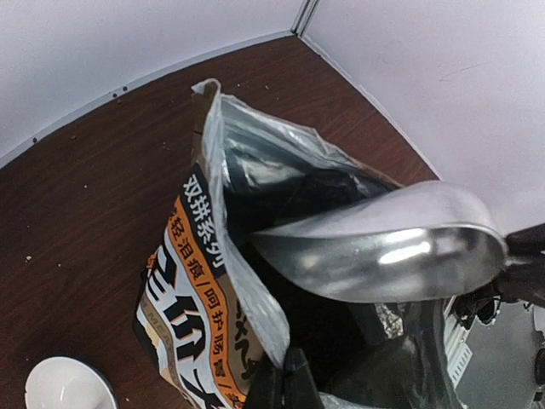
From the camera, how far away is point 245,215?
0.542ft

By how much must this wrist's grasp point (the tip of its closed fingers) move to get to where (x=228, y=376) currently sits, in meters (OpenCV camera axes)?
(-0.025, 0.022, 0.024)

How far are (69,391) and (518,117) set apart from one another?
90.4 centimetres

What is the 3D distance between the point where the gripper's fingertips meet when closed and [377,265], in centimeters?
4.9

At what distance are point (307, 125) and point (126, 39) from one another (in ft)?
1.233

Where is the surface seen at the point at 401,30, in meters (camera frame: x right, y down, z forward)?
(0.277, -0.416, 0.522)

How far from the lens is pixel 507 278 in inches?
3.42

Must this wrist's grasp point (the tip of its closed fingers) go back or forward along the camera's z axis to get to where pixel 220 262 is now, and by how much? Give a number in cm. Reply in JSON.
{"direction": "forward", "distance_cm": 3.3}

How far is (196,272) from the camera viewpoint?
141 millimetres

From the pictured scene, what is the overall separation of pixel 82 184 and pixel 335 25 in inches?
26.66

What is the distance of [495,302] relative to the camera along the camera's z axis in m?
0.521

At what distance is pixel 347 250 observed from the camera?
0.336 feet

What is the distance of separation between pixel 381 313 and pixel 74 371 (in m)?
0.336

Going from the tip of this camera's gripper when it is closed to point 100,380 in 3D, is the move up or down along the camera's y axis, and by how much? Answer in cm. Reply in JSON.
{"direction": "down", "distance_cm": 12.6}

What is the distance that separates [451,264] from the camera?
9.4 centimetres

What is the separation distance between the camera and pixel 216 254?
0.418 feet

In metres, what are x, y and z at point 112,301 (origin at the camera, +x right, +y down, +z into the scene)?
(-0.218, 0.115, 0.321)

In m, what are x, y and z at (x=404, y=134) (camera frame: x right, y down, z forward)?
(0.324, -0.206, 0.681)

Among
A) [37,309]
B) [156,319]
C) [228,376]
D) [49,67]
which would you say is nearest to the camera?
[228,376]

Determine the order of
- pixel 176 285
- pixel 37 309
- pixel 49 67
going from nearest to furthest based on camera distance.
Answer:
pixel 176 285, pixel 37 309, pixel 49 67

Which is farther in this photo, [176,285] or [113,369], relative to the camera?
[113,369]

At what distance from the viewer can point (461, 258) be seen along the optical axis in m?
0.092

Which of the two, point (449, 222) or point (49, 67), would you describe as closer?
point (449, 222)

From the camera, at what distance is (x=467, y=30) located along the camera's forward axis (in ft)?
1.376

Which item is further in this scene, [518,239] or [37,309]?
[37,309]

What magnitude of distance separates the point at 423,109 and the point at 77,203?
73.3cm

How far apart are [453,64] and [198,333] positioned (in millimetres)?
669
